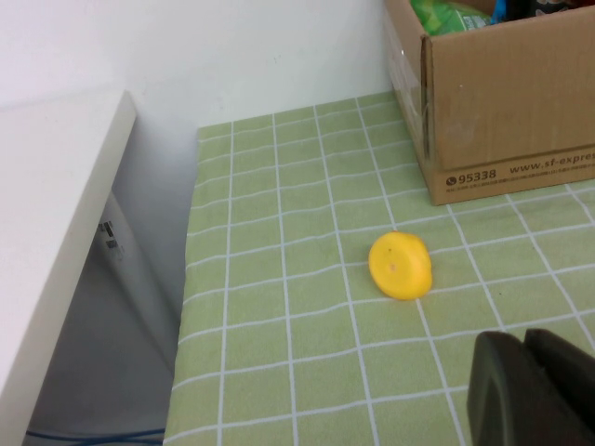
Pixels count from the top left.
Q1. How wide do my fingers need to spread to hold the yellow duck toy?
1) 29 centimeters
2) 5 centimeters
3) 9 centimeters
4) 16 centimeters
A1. 2) 5 centimeters

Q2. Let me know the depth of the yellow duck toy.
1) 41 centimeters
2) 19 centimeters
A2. 1) 41 centimeters

